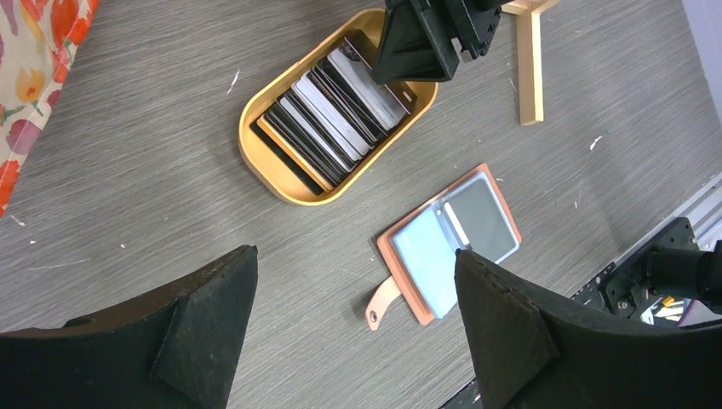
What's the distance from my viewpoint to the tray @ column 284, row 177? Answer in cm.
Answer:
32.3
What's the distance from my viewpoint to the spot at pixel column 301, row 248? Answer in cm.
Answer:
33.3
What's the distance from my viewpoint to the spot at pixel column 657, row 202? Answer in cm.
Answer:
52.0
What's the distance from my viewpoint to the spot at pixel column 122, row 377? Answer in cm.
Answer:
6.4
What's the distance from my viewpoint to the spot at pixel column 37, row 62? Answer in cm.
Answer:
18.4
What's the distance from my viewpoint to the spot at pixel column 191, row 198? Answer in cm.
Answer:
30.1
